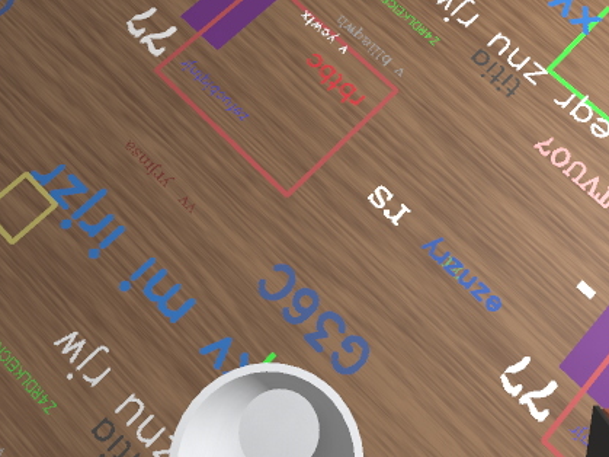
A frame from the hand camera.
I'd like the distance from the camera to point (305, 153). [m] Number only.
0.33

What's the length of the vector from point (172, 419) to point (457, 366) in m? Number only.
0.15

Say whether point (172, 419) is located less than 0.1 meters from the camera that shot this. Return a boolean.
false

Compute the depth of point (148, 60) in camera coordinates. [m] Number only.
0.34

How far does the camera sit from point (396, 252) in m? Number only.
0.31

In this picture, how far from the camera is point (457, 366) in m? Number only.
0.30

How far does the camera sit from point (151, 443) in m? Number only.
0.29

Is point (256, 230) less than 0.2 meters away from where the picture was taken? Return a boolean.
false

